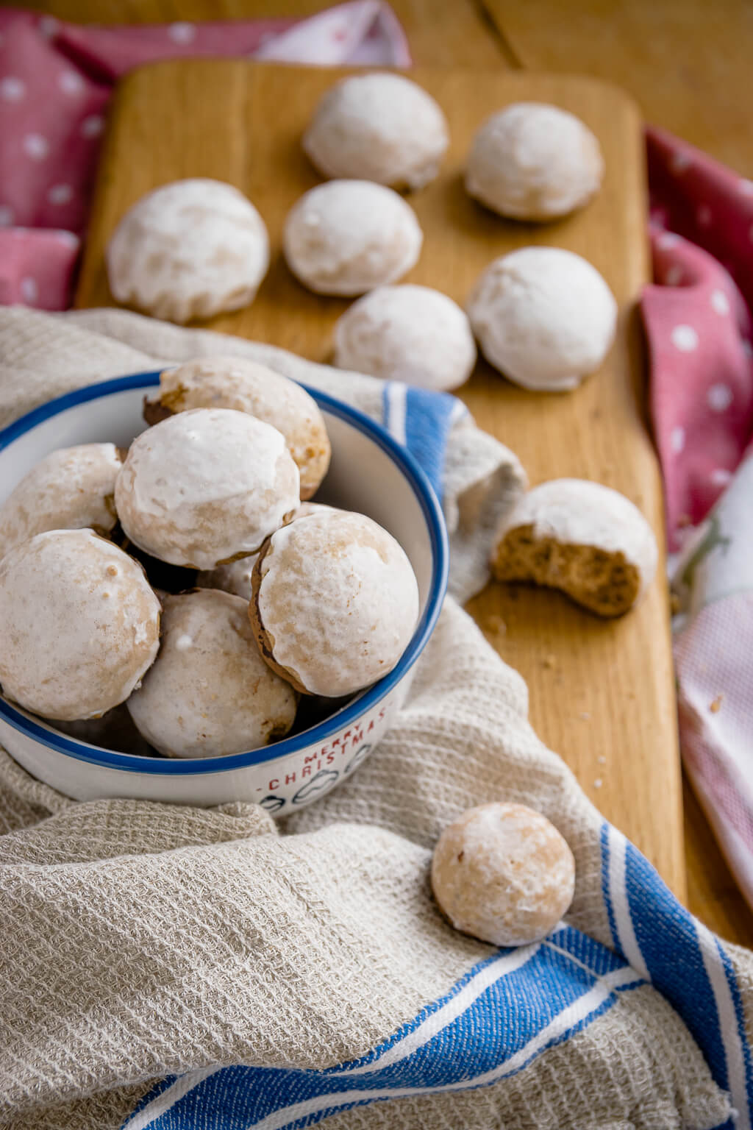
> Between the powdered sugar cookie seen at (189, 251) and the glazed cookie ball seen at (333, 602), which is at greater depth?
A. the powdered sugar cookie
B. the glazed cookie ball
A
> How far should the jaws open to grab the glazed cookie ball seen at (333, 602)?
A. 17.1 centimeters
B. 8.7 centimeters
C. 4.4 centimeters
C
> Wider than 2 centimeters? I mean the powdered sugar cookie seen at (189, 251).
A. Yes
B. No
A
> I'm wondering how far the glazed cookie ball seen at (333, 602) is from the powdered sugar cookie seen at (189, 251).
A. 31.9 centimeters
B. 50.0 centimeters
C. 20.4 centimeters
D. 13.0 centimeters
C
